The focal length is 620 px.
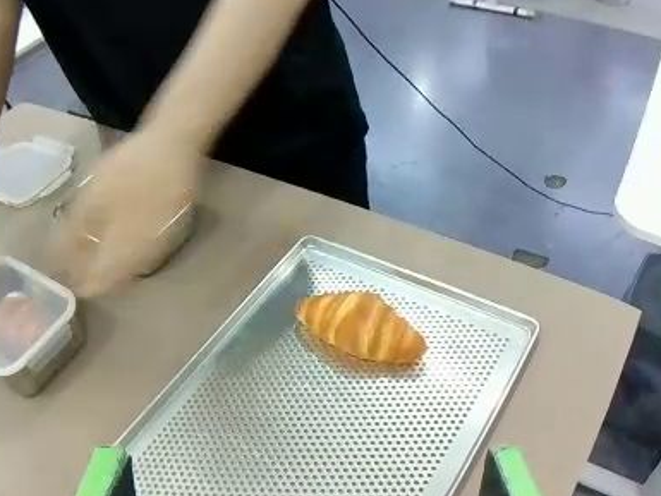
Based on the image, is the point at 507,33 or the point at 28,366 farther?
the point at 507,33

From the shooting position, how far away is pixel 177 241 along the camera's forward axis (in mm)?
781

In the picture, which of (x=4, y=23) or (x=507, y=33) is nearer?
(x=4, y=23)

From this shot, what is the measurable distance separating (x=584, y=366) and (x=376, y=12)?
3133 millimetres

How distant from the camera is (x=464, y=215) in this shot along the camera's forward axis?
82.03 inches

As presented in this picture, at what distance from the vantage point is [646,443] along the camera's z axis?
4.331ft

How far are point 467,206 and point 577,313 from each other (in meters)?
1.484

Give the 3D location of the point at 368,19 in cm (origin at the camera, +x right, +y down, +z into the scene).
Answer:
(21.3, -126.3, 329.7)

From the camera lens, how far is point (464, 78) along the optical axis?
275.8 centimetres

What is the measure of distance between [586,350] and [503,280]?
0.427 ft

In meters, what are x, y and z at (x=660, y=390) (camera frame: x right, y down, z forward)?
(0.724, 0.301, 1.210)

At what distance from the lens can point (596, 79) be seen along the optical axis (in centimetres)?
269.7

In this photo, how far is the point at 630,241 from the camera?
1923 millimetres

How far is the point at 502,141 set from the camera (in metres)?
2.372

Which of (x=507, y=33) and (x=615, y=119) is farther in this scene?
(x=507, y=33)

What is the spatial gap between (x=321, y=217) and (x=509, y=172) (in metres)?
1.586

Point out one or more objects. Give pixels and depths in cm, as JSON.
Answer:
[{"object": "steel container", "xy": [12, 323], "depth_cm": 70.8}, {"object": "perforated metal tray", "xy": [308, 495], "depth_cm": 53.6}, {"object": "golden bread", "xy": [359, 326], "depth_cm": 61.6}]

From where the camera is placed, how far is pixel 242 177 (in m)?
0.885
